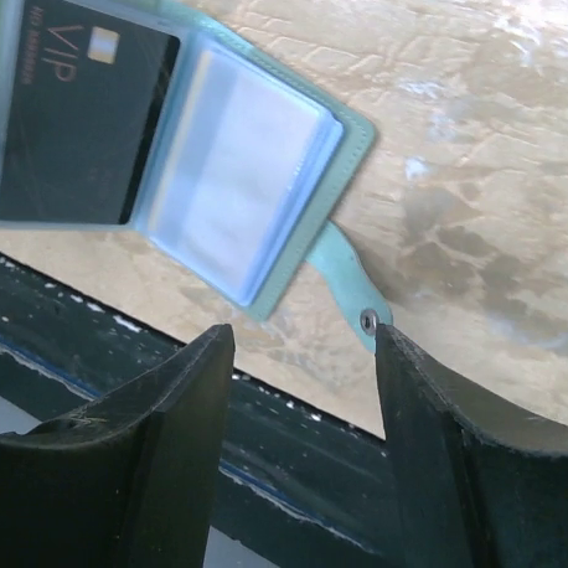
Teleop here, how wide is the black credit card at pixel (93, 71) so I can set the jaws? roughly 0.053 metres
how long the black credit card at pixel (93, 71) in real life roughly 0.086 metres
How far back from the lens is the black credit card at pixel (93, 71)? roughly 0.178 metres
